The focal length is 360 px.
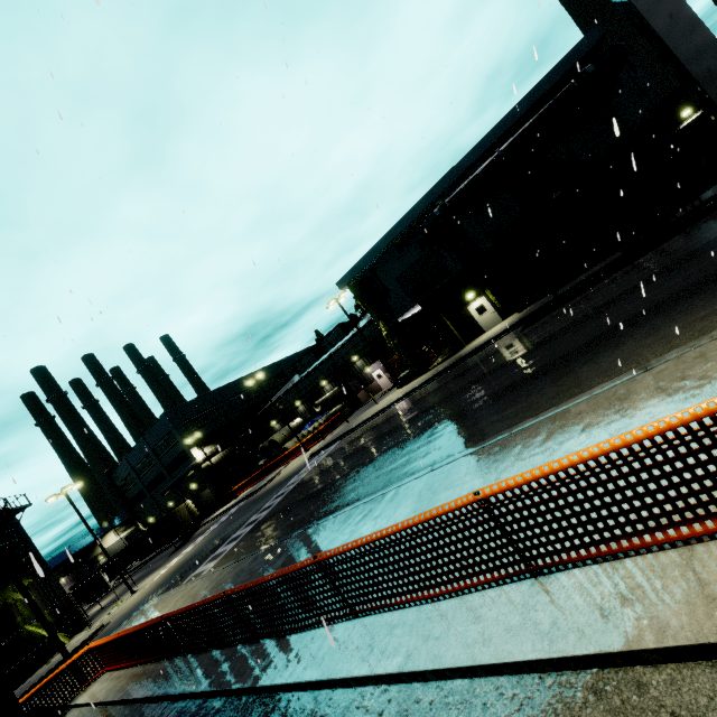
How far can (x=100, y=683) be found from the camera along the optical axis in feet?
38.2

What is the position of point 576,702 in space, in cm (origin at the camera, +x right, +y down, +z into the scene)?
(174, 276, 287)

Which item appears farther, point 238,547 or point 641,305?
point 238,547

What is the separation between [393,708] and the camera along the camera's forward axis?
3.91 meters

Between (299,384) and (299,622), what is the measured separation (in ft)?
143

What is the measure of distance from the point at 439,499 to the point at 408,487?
5.97 feet

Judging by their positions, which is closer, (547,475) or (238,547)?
(547,475)

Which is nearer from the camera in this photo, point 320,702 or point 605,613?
point 605,613

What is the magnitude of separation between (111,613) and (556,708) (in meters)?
35.3

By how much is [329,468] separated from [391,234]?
57.8 feet

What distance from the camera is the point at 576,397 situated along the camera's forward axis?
732 centimetres

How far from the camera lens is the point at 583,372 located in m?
9.02

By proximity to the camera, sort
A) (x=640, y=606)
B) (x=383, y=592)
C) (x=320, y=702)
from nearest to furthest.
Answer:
(x=640, y=606), (x=320, y=702), (x=383, y=592)

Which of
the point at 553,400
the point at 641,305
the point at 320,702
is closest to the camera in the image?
the point at 320,702

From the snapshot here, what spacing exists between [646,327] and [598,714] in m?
8.85

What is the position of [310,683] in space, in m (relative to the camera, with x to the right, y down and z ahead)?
(-0.66, 4.53, 4.99)

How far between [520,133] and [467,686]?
26.1 metres

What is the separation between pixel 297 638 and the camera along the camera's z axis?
6199mm

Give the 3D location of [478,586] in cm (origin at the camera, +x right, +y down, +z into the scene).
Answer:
(150, 284, 447)

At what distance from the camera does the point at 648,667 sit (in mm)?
2770

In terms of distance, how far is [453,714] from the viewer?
11.3 feet

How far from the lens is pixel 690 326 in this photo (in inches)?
293

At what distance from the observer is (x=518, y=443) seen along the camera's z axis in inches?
286
